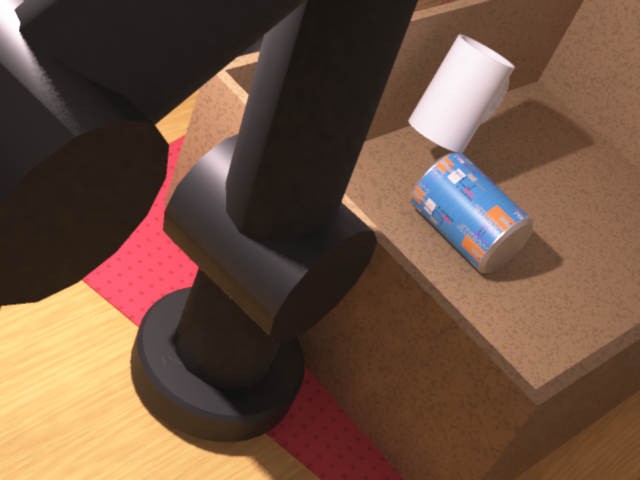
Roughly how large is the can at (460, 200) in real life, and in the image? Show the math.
Physical span ≈ 12.5 cm
Edge pixels: (428, 168), (514, 254)
Apparent span = √((514 − 428)² + (254 − 168)²) = 122 px
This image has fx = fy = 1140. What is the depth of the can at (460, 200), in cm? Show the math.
Depth = focal length × physical span / apparent span = 1140 × 12.5 / 122 = 116.8 cm
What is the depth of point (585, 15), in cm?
137.2
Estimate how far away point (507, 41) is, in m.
1.307
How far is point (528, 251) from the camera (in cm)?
120.4
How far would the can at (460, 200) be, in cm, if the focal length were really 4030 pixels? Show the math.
Depth = focal length × physical span / apparent span = 4030 × 12.5 / 122 = 412.9 cm
